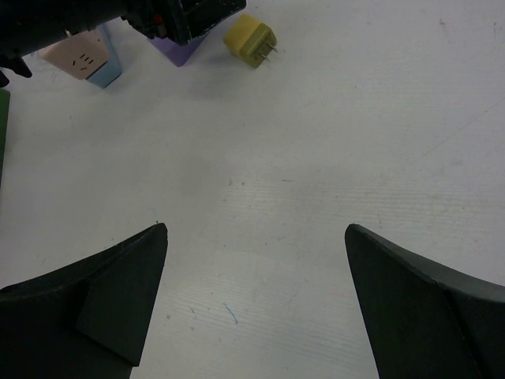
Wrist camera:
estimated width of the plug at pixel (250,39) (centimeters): 5
